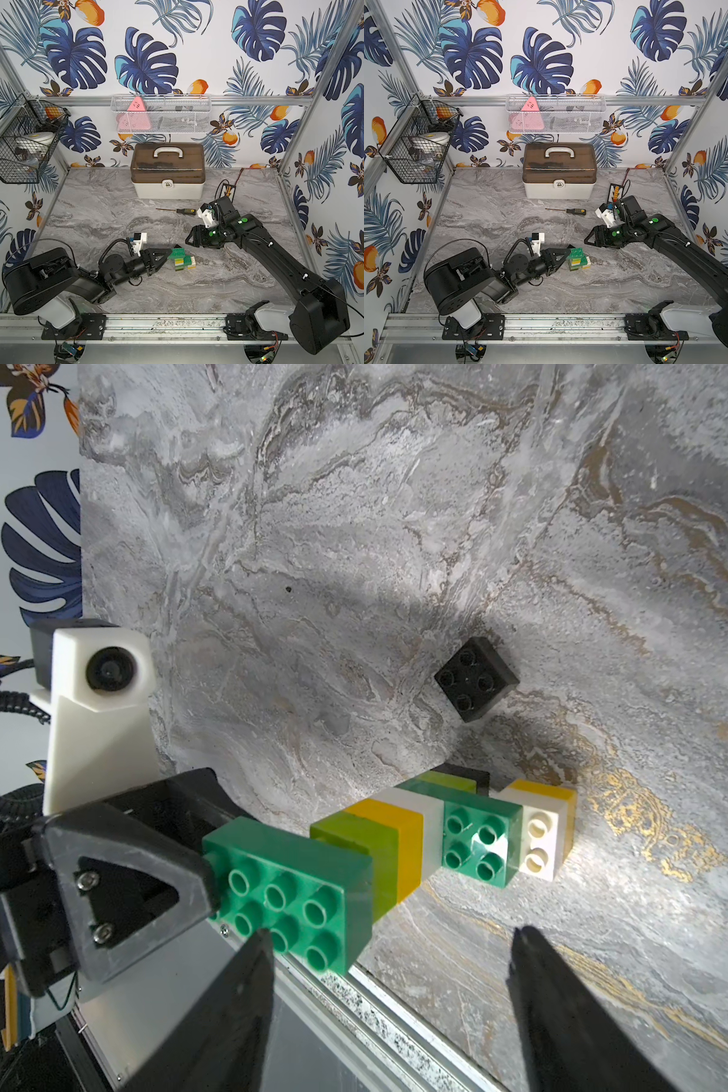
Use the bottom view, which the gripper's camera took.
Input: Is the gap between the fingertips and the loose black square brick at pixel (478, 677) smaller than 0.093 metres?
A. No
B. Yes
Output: A
